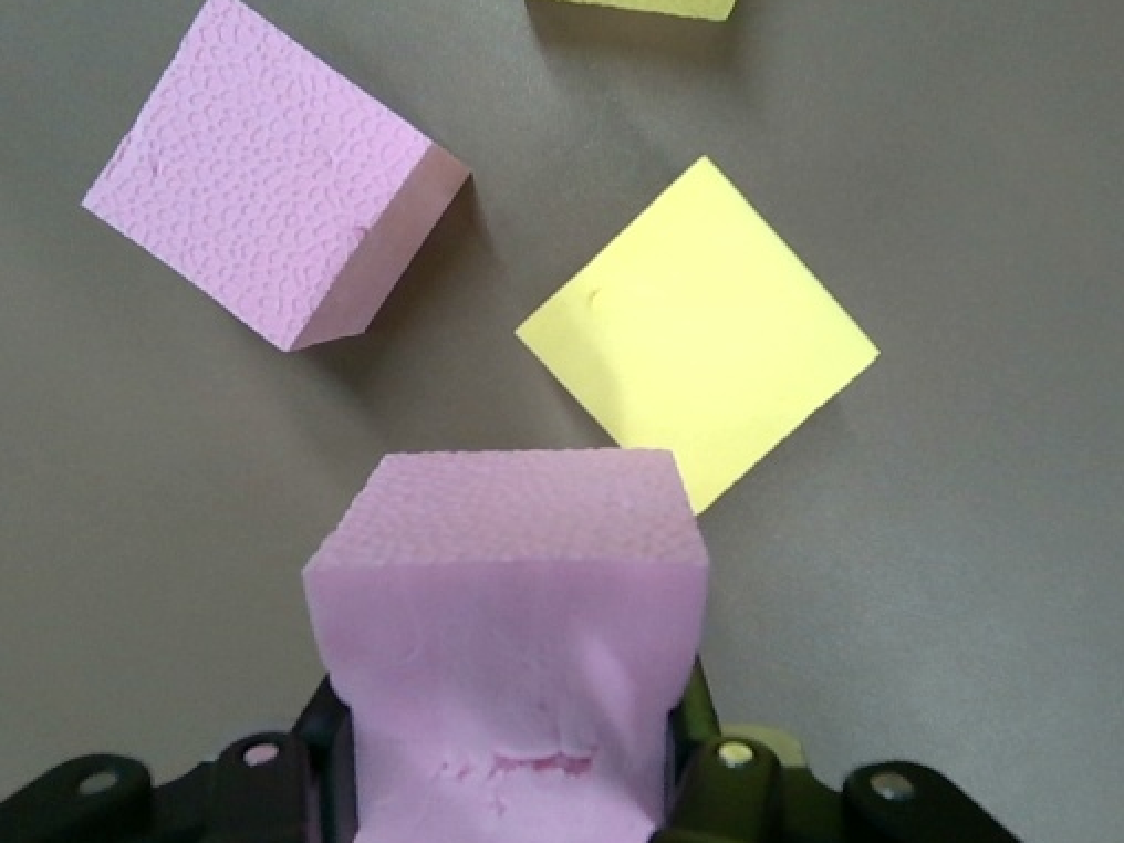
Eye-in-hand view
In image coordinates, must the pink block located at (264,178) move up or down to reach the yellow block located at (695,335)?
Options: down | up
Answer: down
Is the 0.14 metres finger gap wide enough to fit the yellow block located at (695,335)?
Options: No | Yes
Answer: Yes
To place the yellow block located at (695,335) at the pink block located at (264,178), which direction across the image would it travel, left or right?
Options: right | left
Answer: left
